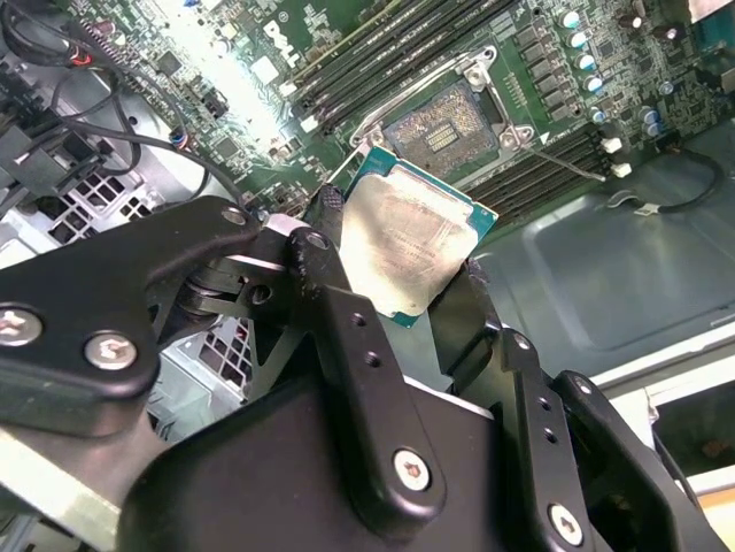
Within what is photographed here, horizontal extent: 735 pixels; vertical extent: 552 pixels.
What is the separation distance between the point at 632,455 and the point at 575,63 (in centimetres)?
24.5

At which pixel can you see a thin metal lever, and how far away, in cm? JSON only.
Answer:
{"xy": [564, 162], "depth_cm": 29.9}

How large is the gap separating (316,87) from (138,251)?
22.4cm

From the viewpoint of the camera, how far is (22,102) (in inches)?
8.64

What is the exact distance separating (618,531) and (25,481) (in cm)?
10.0

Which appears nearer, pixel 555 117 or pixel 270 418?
pixel 270 418

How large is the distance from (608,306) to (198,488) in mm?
243

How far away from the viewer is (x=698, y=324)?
0.20m

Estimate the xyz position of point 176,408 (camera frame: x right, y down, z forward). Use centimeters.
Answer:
(-13.8, 9.9, 33.1)

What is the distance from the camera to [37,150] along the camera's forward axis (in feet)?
0.74

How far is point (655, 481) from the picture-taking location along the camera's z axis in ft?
0.29

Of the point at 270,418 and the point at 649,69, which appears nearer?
the point at 270,418

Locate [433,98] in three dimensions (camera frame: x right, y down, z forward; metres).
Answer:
(0.042, -0.107, 0.279)

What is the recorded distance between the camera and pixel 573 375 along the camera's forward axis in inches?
4.53

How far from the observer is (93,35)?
0.847ft

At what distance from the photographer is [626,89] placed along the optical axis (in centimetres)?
27.5

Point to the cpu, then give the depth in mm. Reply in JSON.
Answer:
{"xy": [419, 229], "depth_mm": 140}

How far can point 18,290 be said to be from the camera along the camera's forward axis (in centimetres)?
6.1

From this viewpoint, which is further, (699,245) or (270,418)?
(699,245)
